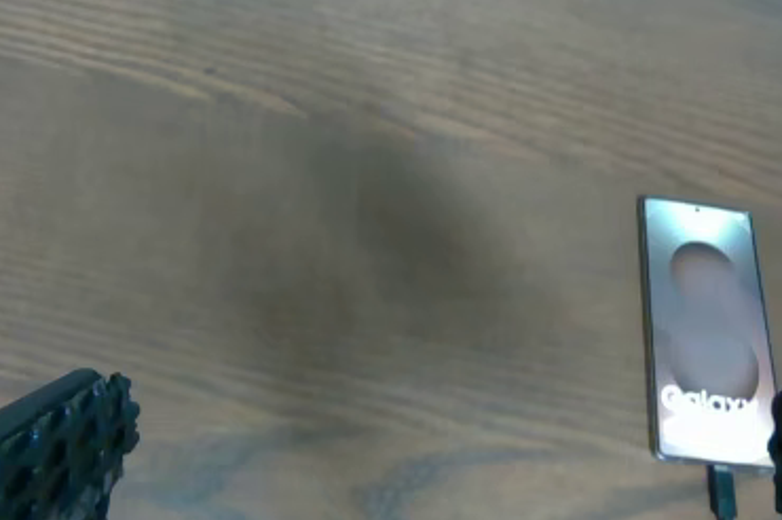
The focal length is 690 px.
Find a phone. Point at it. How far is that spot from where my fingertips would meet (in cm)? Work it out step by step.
Where the fingertips would meet: at (446, 412), depth ~ 9.5 cm
Phone: at (709, 347), depth ~ 40.4 cm
Forward = object depth - fingertip depth = 40.4 - 9.5 = 30.9 cm
Right of the fingertips ~ 15.2 cm
Down from the fingertips ~ 7.1 cm
Total distance = sqrt(forward**2 + right**2 + down**2) = sqrt(30.9**2 + 15.2**2 + 7.1**2) = 35.2 cm
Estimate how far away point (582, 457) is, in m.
0.364
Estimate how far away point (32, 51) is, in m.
0.417
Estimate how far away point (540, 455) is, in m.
0.360
